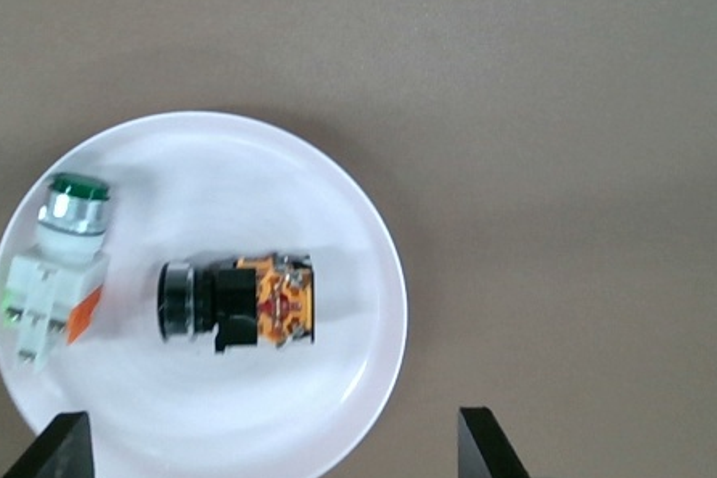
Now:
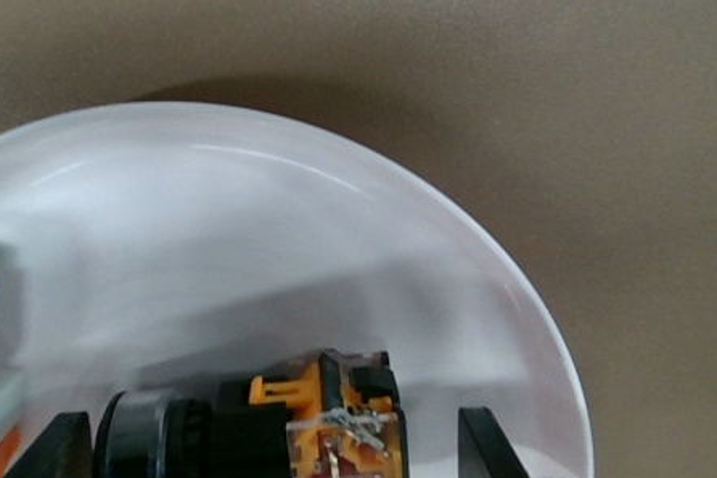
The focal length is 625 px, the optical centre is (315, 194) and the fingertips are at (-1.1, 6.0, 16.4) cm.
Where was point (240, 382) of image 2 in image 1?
[231, 262]
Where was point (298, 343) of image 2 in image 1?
[262, 246]
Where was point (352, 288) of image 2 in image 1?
[293, 220]
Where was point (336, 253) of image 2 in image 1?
[287, 199]
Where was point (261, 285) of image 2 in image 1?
[246, 212]
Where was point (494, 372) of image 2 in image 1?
[362, 265]
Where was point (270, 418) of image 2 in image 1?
[247, 272]
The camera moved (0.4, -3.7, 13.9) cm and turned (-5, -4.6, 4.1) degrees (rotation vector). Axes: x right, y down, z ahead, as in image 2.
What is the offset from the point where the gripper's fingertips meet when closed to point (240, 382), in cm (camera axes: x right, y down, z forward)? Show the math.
In image 1: (231, 262)
Lens distortion: small
Without the rotation = (231, 262) rotated by (5, 4.6, -4.1) degrees = (285, 211)
Parallax in y = 211 - 382 = -171 px
Pixels from centre = 211 - 194 = 17 px
Depth = (focal length * move down - pixels from centre * move ahead) / parallax = (625 * (-3.7) - 17 * 13.9) / (-171) = (-2312.5 - 236.3) / (-171) = -2548.8 / (-171) = 14.9 cm
Right of the camera = (x - centre x) * depth / focal length = (240 - 315) * 14.9 / 625 = -1.8 cm
Down from the camera = (y - centre y) * depth / focal length = (382 - 194) * 14.9 / 625 = 4.5 cm
From the fingertips = (right, down, depth) - fingertips = (-1.8, 4.5, 14.9) - (-1.1, 6.0, 16.4) = (-0.7, -1.5, -1.5) cm
Between the fingers? maybe
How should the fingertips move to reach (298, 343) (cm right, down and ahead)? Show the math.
In image 1: (262, 246)
Lens distortion: small
Without the rotation = (262, 246) rotated by (5, 4.6, -4.1) degrees = (314, 193)
Parallax in y = 193 - 343 = -150 px
Pixels from centre = 193 - 194 = -1 px
Depth = (focal length * move down - pixels from centre * move ahead) / parallax = (625 * (-3.7) - (-1) * 13.9) / (-150) = (-2312.5 - (-13.9)) / (-150) = -2298.6 / (-150) = 15.3 cm
Right of the camera = (x - centre x) * depth / focal length = (298 - 315) * 15.3 / 625 = -0.4 cm
Down from the camera = (y - centre y) * depth / focal length = (343 - 194) * 15.3 / 625 = 3.6 cm
From the fingertips = (right, down, depth) - fingertips = (-0.4, 3.6, 15.3) - (-1.1, 6.0, 16.4) = (0.7, -2.4, -1.1) cm
Between the fingers? no
